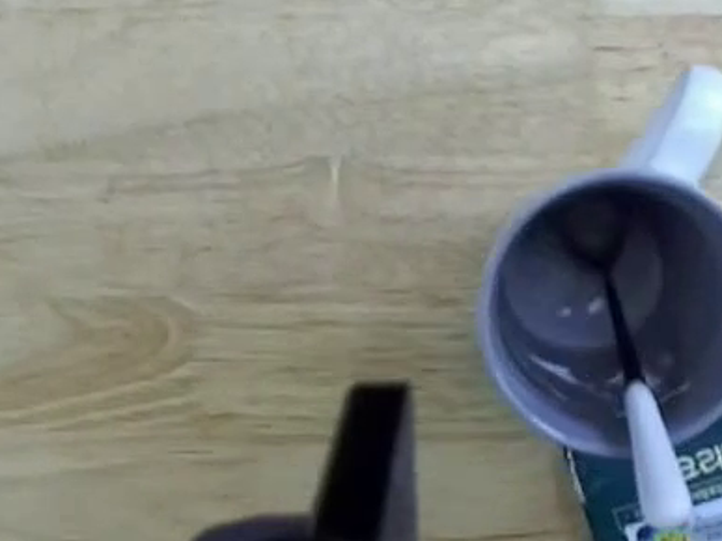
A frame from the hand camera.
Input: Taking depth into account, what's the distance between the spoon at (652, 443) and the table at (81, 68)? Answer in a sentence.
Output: The distance of the spoon at (652, 443) from the table at (81, 68) is about 26.1 centimeters.
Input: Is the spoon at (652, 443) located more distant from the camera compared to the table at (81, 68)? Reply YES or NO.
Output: NO.
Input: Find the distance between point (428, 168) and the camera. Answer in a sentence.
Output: The distance from the camera to point (428, 168) comes out to 51.3 centimeters.
